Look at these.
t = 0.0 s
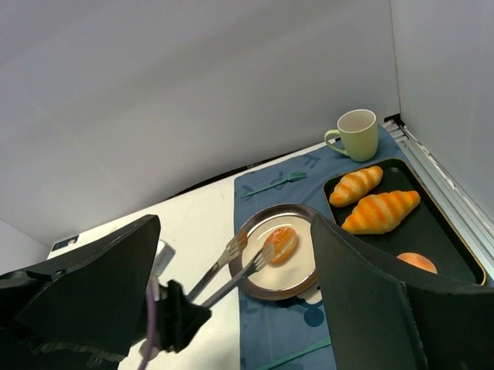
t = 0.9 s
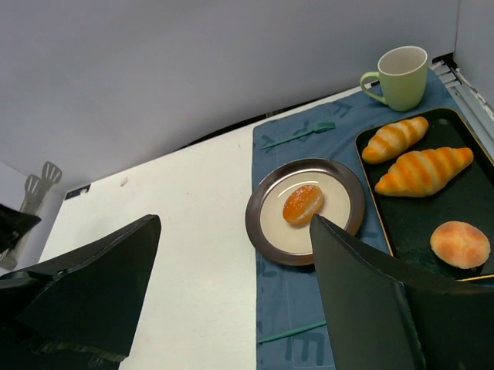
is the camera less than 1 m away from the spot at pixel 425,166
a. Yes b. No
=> a. Yes
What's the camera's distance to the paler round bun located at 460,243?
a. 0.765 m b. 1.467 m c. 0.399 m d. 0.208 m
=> c. 0.399 m
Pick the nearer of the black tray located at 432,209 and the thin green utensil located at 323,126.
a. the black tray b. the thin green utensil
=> a. the black tray
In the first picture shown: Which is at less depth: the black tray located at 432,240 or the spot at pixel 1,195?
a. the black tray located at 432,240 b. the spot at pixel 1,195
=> a. the black tray located at 432,240
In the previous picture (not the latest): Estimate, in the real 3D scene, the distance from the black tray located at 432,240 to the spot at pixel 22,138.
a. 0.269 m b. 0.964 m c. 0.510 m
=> b. 0.964 m
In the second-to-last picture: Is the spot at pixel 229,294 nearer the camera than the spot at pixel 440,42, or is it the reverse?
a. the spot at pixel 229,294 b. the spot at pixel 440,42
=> b. the spot at pixel 440,42
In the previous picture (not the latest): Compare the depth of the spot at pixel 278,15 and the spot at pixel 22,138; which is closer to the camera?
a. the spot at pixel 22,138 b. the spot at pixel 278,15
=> b. the spot at pixel 278,15
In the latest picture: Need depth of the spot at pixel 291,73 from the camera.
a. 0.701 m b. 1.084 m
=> a. 0.701 m
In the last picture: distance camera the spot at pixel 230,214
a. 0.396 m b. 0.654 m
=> b. 0.654 m
